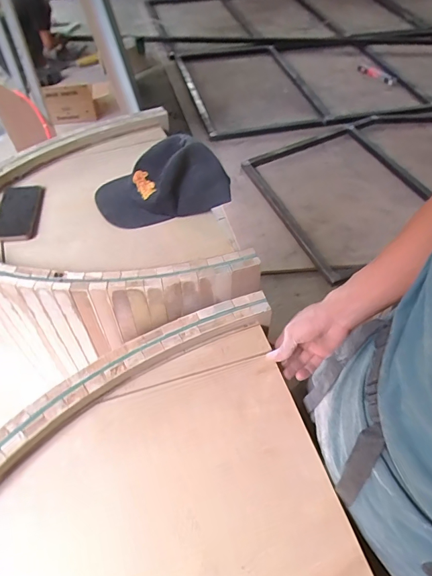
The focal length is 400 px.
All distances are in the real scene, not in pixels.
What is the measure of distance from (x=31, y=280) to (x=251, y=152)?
85.71 inches

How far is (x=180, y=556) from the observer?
0.454 m

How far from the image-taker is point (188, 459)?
0.526 m

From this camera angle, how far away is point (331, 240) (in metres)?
2.153

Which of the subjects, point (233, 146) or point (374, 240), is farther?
point (233, 146)

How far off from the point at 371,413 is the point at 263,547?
0.210 metres

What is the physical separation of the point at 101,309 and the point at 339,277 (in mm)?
1514

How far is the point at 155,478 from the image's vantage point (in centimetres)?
51.1

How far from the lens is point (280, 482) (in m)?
0.503

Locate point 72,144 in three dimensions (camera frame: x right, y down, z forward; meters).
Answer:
(-0.365, -0.365, 1.006)

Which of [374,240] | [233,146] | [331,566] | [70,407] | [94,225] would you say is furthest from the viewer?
[233,146]

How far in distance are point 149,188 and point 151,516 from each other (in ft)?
2.074

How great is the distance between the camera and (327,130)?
8.626ft

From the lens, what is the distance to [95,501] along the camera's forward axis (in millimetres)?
494

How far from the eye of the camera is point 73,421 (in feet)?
1.835

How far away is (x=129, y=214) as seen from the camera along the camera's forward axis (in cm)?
82.3

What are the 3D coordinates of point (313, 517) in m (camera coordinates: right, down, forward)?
(0.117, 0.275, 0.476)

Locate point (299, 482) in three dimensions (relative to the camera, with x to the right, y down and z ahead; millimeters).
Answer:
(105, 245, 500)

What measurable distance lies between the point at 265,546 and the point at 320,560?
0.205 ft

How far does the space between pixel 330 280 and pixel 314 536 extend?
1.597 meters

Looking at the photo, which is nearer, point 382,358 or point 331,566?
point 382,358

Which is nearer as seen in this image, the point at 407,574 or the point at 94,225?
the point at 407,574

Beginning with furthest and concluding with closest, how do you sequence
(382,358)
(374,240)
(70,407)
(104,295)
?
(374,240) > (104,295) > (70,407) > (382,358)
